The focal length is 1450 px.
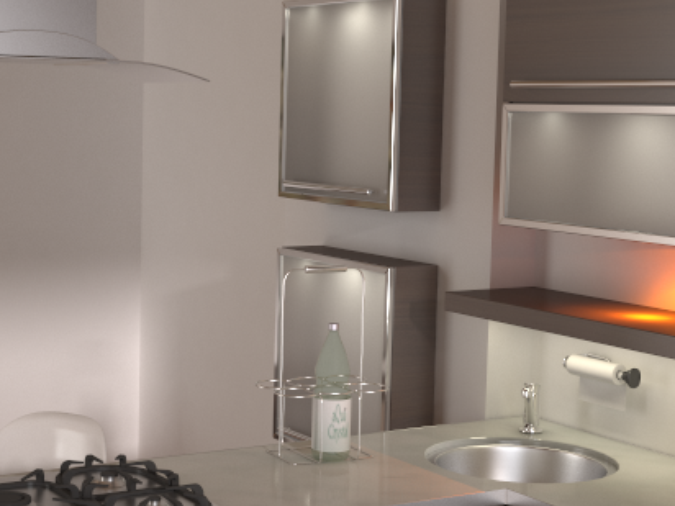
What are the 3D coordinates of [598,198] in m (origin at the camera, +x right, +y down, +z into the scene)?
(0.58, -0.12, 3.30)

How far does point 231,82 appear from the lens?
5308 mm

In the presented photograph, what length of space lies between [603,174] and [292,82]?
4.43 ft

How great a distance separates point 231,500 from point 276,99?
2275 millimetres

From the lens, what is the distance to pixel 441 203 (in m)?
4.04

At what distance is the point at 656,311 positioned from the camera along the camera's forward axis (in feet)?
11.5

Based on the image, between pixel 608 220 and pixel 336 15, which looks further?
pixel 336 15

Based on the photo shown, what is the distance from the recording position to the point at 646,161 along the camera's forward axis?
317 cm

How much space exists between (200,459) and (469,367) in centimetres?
91

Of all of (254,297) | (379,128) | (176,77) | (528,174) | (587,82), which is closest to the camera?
(176,77)

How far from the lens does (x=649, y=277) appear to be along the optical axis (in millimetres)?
3600

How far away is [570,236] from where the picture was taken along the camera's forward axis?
12.6 ft

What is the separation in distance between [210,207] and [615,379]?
2265mm

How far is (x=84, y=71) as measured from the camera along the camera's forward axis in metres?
5.78

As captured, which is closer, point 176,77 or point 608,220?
point 176,77

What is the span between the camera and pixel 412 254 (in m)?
4.16

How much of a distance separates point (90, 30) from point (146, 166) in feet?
10.5

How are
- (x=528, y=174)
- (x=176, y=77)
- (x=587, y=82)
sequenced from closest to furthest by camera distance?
(x=176, y=77) < (x=587, y=82) < (x=528, y=174)

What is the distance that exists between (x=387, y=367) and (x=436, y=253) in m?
0.35

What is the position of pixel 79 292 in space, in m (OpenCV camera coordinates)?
(-1.05, 0.16, 5.86)

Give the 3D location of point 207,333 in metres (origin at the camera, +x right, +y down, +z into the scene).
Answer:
(-0.50, 0.31, 5.53)

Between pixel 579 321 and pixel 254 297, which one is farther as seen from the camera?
pixel 254 297

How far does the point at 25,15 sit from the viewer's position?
2655mm
